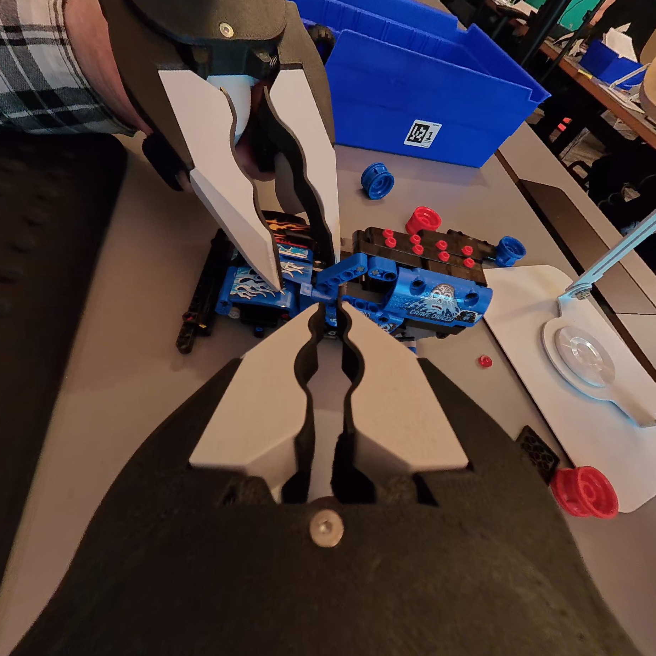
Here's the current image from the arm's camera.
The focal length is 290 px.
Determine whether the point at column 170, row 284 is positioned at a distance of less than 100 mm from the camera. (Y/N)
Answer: N.
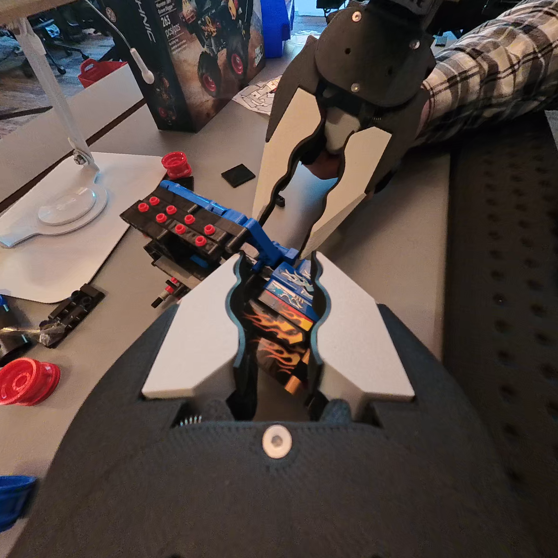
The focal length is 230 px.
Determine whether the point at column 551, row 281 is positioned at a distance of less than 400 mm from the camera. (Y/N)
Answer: Y.
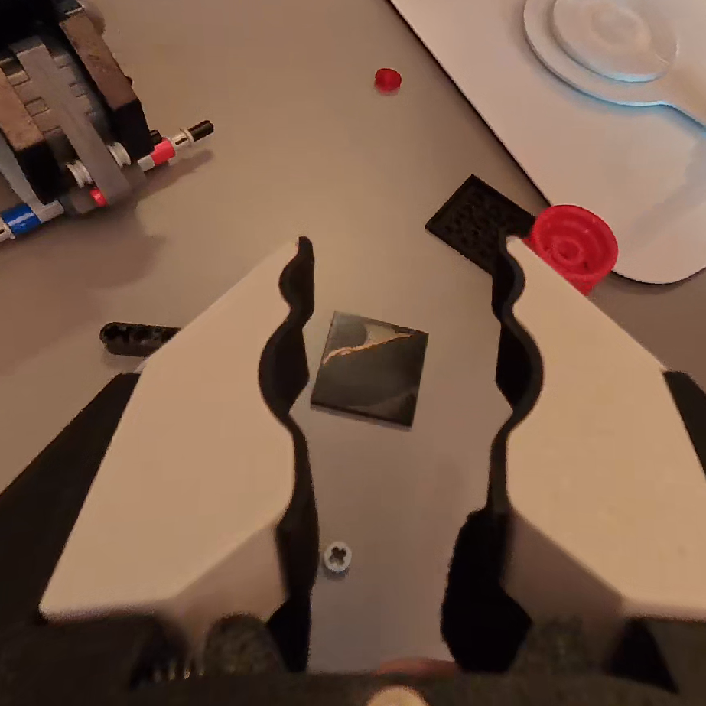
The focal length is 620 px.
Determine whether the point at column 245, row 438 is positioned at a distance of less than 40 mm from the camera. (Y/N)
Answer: N.
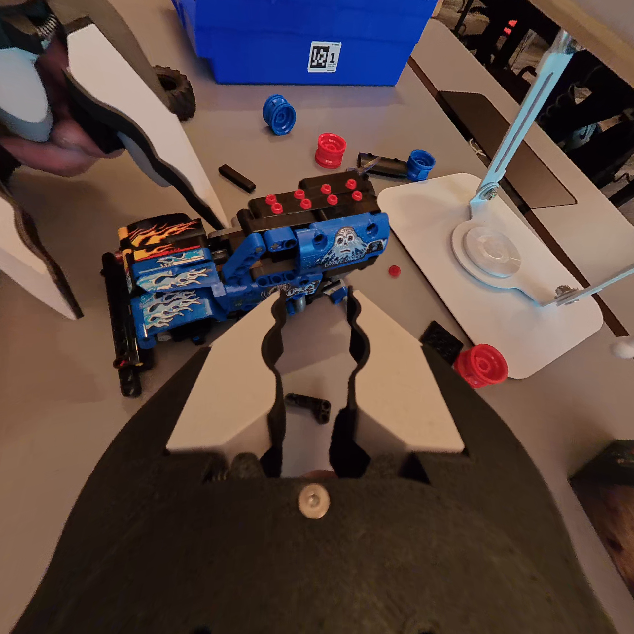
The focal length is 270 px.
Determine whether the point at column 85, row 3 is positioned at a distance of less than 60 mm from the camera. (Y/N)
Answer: N.
